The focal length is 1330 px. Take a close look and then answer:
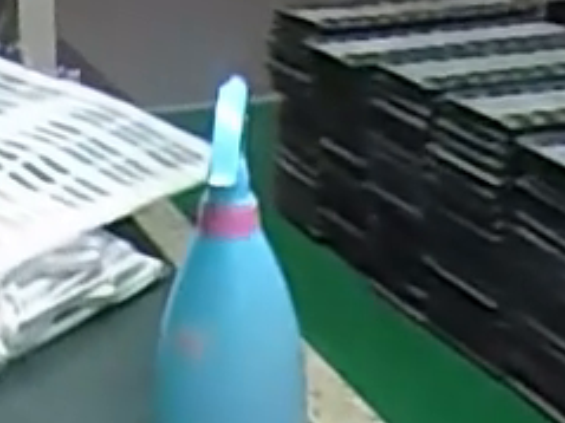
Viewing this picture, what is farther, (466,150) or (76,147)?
(76,147)

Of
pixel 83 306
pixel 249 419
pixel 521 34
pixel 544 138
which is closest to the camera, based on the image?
pixel 249 419

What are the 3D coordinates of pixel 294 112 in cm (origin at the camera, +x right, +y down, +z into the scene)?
(0.9, -7.6, 102.4)

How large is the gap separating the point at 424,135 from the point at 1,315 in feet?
0.956

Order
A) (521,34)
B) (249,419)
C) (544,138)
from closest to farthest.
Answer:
(249,419), (544,138), (521,34)

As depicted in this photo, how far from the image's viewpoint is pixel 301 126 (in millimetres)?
1020

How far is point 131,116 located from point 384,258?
0.235 metres

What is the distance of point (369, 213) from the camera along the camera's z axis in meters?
0.953

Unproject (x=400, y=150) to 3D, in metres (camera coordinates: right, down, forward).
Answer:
(0.078, -0.041, 0.893)

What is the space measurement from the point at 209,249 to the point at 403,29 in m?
0.387

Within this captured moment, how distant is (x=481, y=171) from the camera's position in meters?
0.805

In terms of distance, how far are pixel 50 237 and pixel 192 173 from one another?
13.7 cm

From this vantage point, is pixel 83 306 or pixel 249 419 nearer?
pixel 249 419

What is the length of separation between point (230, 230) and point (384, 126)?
259 millimetres

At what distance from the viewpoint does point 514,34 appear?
3.155 feet

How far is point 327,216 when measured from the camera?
101.3cm

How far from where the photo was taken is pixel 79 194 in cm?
92.0

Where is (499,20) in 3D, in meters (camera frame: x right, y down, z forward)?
(0.164, -0.145, 1.012)

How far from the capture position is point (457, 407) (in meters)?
0.860

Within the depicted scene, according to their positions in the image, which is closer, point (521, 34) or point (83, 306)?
point (83, 306)

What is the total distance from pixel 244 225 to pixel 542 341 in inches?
8.26

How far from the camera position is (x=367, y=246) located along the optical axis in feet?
3.178

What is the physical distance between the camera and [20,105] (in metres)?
1.021
